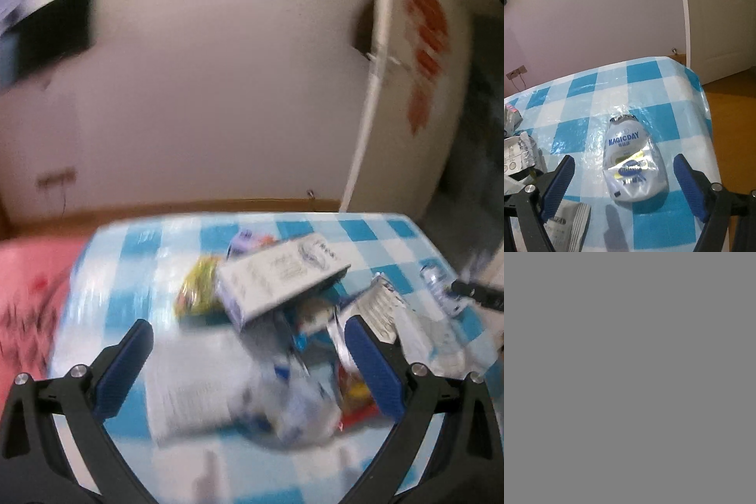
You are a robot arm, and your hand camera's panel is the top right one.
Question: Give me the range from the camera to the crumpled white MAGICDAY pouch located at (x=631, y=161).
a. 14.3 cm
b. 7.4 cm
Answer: a.

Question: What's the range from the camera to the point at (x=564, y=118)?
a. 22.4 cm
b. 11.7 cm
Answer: a.

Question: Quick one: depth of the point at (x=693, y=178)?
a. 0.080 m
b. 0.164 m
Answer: a.

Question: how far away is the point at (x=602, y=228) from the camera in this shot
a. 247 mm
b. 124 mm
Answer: b.

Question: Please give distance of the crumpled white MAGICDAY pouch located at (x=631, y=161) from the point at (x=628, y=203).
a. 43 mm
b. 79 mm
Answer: a.

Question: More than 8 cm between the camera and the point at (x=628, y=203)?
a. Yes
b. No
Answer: a.

